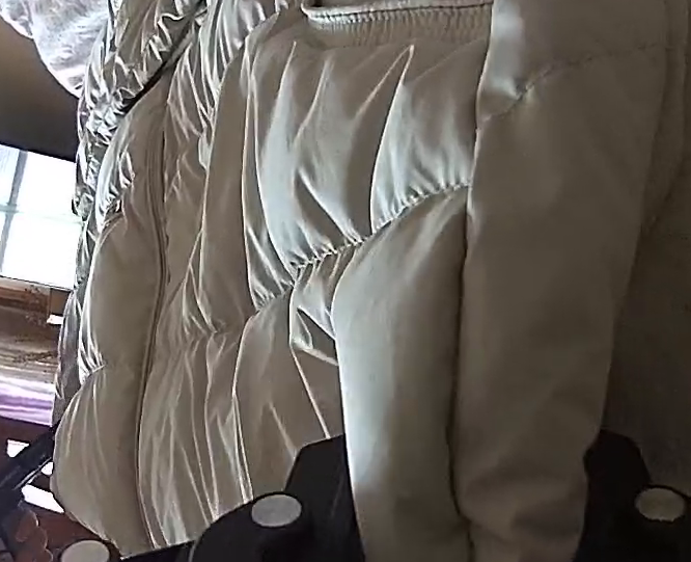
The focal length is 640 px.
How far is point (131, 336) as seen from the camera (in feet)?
1.022

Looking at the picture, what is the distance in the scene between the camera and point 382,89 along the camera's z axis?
129mm

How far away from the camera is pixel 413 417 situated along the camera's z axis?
8.9 cm

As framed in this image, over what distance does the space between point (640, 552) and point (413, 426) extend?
0.117 ft

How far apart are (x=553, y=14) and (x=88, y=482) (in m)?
0.316

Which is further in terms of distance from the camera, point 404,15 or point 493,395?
point 404,15

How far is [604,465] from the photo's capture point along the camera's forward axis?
85mm

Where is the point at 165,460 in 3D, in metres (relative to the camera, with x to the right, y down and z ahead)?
(-0.072, 0.070, 0.237)

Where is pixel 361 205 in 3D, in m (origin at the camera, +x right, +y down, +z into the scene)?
(0.003, -0.015, 0.130)

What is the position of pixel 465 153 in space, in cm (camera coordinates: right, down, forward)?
(1.9, -2.1, 10.1)

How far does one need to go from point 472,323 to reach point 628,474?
0.103 ft

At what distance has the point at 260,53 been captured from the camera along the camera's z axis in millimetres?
203

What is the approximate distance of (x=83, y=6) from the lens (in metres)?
0.725

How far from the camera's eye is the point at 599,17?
8.5cm

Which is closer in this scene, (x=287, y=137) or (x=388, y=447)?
(x=388, y=447)

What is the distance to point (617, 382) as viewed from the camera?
0.110m

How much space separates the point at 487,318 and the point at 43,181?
14.046ft

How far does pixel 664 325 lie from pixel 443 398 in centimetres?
4.5

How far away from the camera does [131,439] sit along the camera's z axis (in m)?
0.289

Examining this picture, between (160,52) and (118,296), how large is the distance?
0.141 metres

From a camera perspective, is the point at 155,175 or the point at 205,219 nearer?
the point at 205,219

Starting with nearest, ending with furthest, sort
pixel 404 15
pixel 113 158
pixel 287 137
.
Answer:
1. pixel 404 15
2. pixel 287 137
3. pixel 113 158

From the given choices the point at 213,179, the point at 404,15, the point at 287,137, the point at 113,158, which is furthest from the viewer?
the point at 113,158
